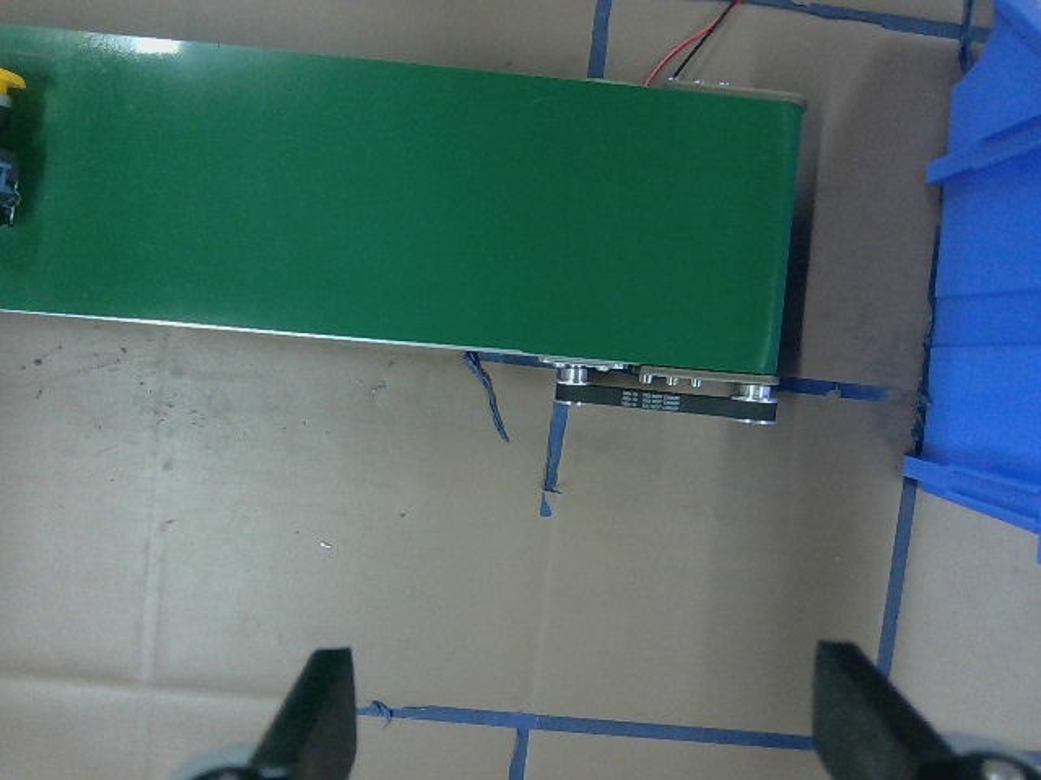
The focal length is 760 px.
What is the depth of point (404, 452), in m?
0.49
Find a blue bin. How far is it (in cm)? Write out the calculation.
Location: (978, 462)
Edges: (973, 69), (973, 507)
Apparent size = 507 - 69 = 438 px
Actual size: about 26.3 cm
Depth = focal length * actual size / apparent size = 760 * 26.3 / 438 = 45.6 cm
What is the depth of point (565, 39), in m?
0.47
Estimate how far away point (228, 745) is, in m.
0.49
